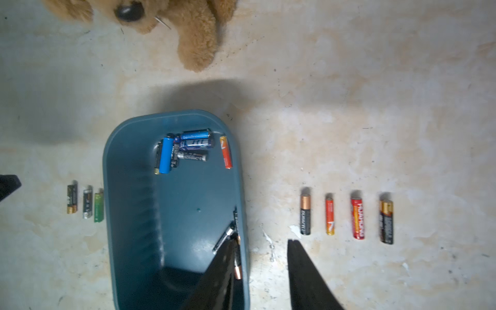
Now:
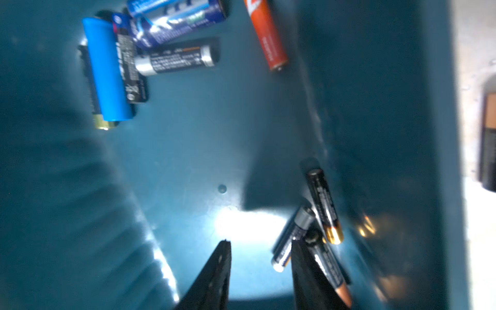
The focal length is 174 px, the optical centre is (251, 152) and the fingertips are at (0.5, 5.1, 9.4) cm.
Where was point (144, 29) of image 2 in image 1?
[184, 145]
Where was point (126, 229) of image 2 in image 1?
[150, 220]
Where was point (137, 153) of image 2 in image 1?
[166, 186]
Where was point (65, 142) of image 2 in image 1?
[140, 177]
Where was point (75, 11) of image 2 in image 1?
[161, 132]
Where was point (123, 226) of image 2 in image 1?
[150, 218]
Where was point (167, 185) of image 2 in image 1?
[174, 203]
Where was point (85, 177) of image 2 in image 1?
[143, 192]
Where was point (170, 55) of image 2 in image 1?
[191, 155]
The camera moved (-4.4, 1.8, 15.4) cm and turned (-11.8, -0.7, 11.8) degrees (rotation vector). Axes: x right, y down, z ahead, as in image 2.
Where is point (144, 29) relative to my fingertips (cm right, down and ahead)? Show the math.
In image 1: (184, 145)
Lens distortion: small
Without the rotation = (184, 145) rotated by (11.8, 0.7, -11.8) degrees = (181, 123)
Shift in y = 123 - 29 = 94 px
Pixels from centre = 123 - 152 = -29 px
Depth = (focal length * move down - pixels from centre * move ahead) / shift = (174 * 1.8 - (-29) * 15.4) / 94 = (313.2 - (-446.6)) / 94 = 759.8 / 94 = 8.1 cm
Right of the camera: about -5.0 cm
Down from the camera: about -5.3 cm
Offset = (right, down, depth) - fingertips = (-5.0, -5.3, 8.1) - (0.5, 5.1, 9.4) = (-5.5, -10.4, -1.3) cm
Is that point where the fingertips would close? no
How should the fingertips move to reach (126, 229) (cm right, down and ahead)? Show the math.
In image 1: (150, 220)
Lens distortion: small, but non-square pixels can throw off triangulation
Depth: about 11.4 cm
Right of the camera: about -8.2 cm
Down from the camera: about 4.7 cm
Offset = (right, down, depth) - fingertips = (-8.2, 4.7, 11.4) - (0.5, 5.1, 9.4) = (-8.7, -0.4, 2.0) cm
Is that point where the fingertips would close? no
